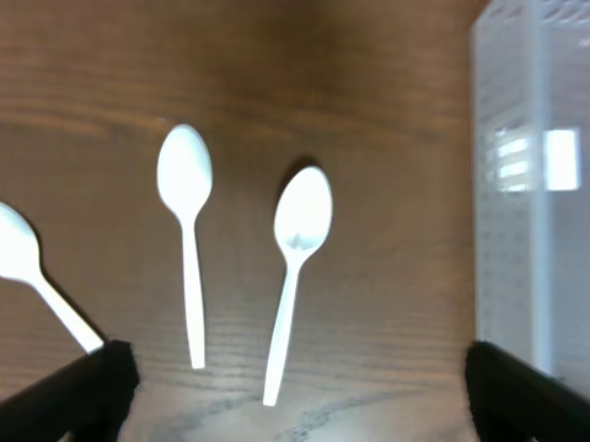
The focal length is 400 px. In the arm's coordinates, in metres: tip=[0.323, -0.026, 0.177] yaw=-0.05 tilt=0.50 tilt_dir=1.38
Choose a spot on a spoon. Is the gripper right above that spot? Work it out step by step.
Spoon: pixel (305, 209)
Going straight down, the gripper lands at: (272, 280)
Offset right in the picture ≈ 0.022 m
Offset up in the picture ≈ 0.050 m
Picture right, in the arm's axes = (cos(yaw), sin(yaw)) = (cos(-0.05), sin(-0.05)) = (0.999, -0.050)
Picture up, in the arm's axes = (-sin(yaw), cos(yaw)) = (0.050, 0.999)
Move = offset right × picture right + offset up × picture up = 0.022 × (0.999, -0.050) + 0.050 × (0.050, 0.999) = (0.024, 0.049) m
Goal = tip + move = (0.323, -0.026) + (0.024, 0.049) = (0.347, 0.023) m
Length of the move = √(0.024² + 0.049²) = 0.055 m
Lined up (within 0.02 m)? 0.055 ≥ 0.02, so no
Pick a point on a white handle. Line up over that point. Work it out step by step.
White handle: pixel (280, 341)
Going straight down, the gripper lands at: (272, 280)
Offset right in the picture ≈ 0.006 m
Offset up in the picture ≈ -0.044 m
Picture right, in the arm's axes = (cos(yaw), sin(yaw)) = (cos(-0.05), sin(-0.05)) = (0.999, -0.050)
Picture up, in the arm's axes = (-sin(yaw), cos(yaw)) = (0.050, 0.999)
Move = offset right × picture right + offset up × picture up = 0.006 × (0.999, -0.050) + (-0.044) × (0.050, 0.999) = (0.004, -0.044) m
Goal = tip + move = (0.323, -0.026) + (0.004, -0.044) = (0.327, -0.070) m
Length of the move = √(0.004² + (-0.044)²) = 0.044 m
Lined up already (within 0.02 m)? 0.044 ≥ 0.02, so no
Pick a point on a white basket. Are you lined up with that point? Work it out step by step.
White basket: pixel (580, 59)
Going straight down, the gripper lands at: (272, 280)
Offset right in the picture ≈ 0.232 m
Offset up in the picture ≈ 0.169 m
Picture right, in the arm's axes = (cos(yaw), sin(yaw)) = (cos(-0.05), sin(-0.05)) = (0.999, -0.050)
Picture up, in the arm's axes = (-sin(yaw), cos(yaw)) = (0.050, 0.999)
Move = offset right × picture right + offset up × picture up = 0.232 × (0.999, -0.050) + 0.169 × (0.050, 0.999) = (0.240, 0.157) m
Goal = tip + move = (0.323, -0.026) + (0.240, 0.157) = (0.563, 0.131) m
Length of the move = √(0.240² + 0.157²) = 0.287 m
Lined up (within 0.02 m)? 0.287 ≥ 0.02, so no
